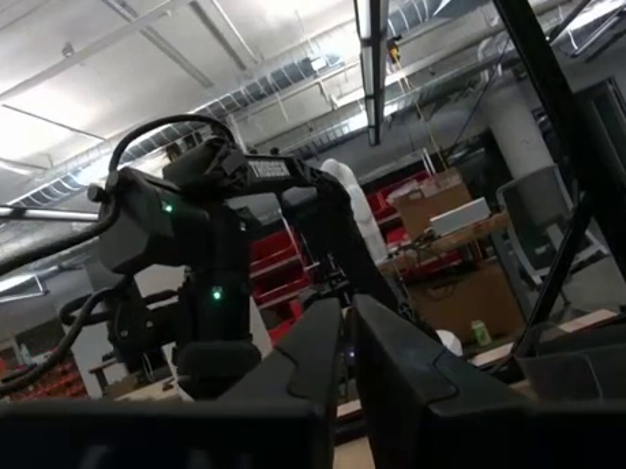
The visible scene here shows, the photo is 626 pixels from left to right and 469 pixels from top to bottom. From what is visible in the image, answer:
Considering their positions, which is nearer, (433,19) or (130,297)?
(130,297)

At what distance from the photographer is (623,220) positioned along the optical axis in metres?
0.662

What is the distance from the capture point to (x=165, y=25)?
3.293 metres

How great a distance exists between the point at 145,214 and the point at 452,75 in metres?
5.256

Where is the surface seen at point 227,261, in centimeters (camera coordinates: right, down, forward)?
(-7.3, 2.3, 37.5)

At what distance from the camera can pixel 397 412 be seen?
73mm

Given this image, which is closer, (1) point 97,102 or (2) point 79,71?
(2) point 79,71

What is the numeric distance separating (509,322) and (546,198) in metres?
0.921

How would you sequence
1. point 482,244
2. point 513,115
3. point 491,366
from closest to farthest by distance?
point 491,366
point 482,244
point 513,115

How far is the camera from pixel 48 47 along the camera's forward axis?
3024 millimetres

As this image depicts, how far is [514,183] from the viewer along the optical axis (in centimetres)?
278.3

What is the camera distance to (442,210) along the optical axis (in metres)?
2.529

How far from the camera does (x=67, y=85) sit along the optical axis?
136.98 inches

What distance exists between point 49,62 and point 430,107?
3.846m

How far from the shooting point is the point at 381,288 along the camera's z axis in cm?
66.5

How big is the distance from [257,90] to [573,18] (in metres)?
3.624

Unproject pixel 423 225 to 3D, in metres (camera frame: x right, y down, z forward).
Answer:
(0.635, -0.050, 2.542)

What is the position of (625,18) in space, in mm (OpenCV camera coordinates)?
(3562, -2464, 5021)

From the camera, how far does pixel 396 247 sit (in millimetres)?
2696

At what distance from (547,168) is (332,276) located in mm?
2581

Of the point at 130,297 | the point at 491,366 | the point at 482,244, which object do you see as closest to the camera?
the point at 130,297

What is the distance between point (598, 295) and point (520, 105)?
2.834 meters

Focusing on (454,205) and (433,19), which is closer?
(454,205)
